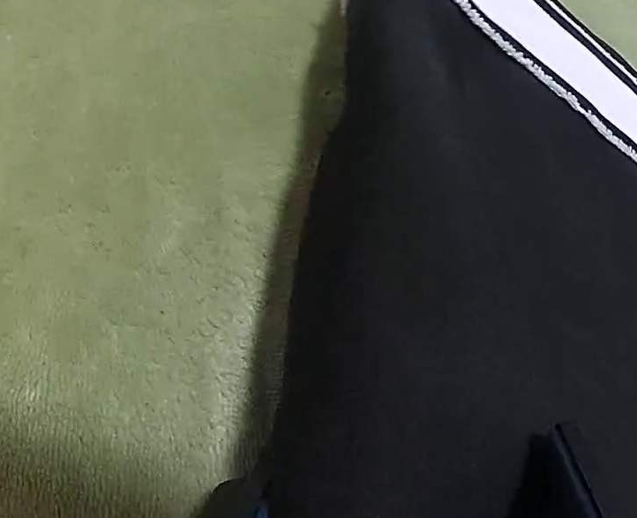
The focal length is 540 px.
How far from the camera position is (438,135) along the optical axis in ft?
0.429

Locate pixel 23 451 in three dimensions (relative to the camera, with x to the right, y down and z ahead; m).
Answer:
(-0.059, 0.035, 0.090)

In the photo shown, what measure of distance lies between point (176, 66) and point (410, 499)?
0.400ft

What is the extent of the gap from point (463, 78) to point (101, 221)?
105 mm

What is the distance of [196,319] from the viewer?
0.377 ft

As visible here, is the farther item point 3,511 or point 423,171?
point 423,171

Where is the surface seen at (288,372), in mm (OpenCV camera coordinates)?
(-6, 23, 110)

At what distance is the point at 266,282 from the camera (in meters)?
0.125

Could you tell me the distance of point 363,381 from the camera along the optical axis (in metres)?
0.103

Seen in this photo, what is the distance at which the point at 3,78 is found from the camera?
0.119 m

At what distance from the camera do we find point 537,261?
0.455 ft

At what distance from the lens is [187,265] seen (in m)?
0.119

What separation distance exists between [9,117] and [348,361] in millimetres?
100

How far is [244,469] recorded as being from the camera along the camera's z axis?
105mm

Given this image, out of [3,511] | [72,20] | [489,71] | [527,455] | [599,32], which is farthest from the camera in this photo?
[599,32]

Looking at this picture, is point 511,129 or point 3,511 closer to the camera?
point 3,511
